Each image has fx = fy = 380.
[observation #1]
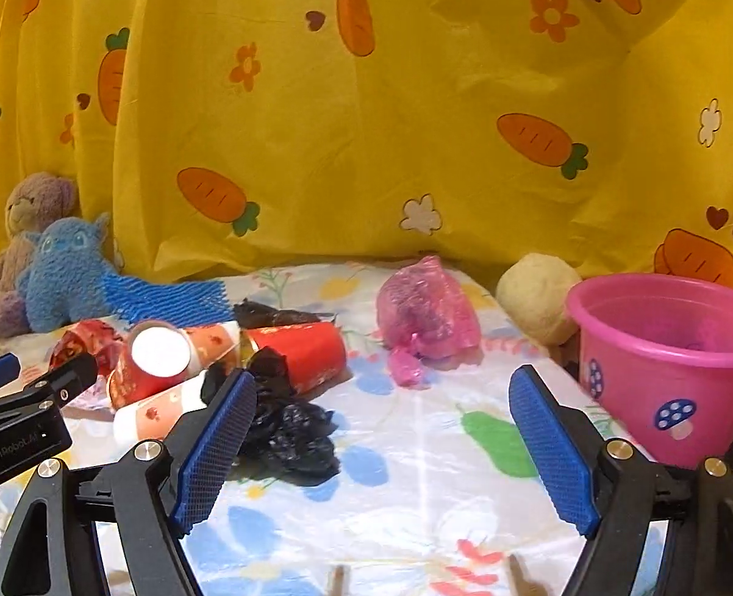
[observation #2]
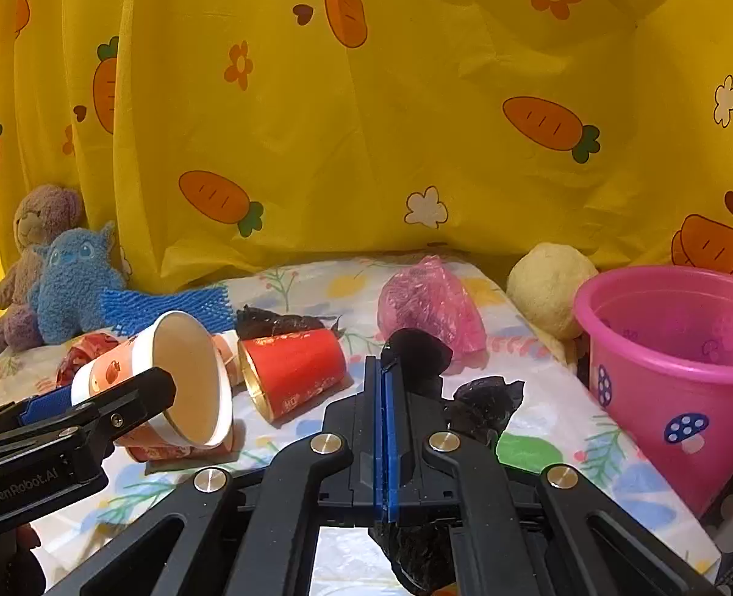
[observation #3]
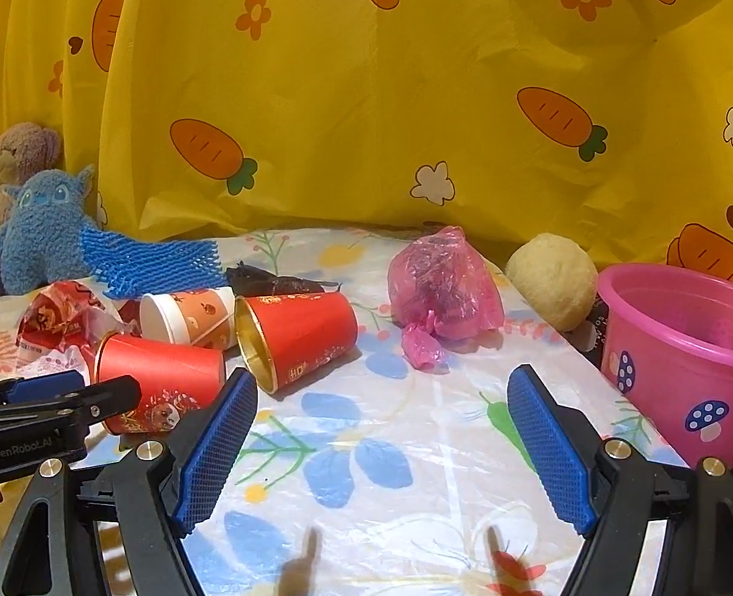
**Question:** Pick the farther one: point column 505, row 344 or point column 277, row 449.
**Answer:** point column 505, row 344

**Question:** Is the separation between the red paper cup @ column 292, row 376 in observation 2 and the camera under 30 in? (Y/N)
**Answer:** Y

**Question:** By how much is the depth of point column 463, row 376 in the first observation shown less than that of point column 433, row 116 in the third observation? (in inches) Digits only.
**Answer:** 4.3

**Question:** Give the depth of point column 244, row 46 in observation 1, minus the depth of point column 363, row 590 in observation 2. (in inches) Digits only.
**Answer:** 13.1

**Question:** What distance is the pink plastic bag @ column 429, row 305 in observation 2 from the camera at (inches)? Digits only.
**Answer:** 13.2

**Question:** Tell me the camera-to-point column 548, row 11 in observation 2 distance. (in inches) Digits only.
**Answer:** 15.5

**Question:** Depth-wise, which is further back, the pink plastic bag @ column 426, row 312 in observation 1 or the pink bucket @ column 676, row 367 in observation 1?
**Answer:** pink plastic bag

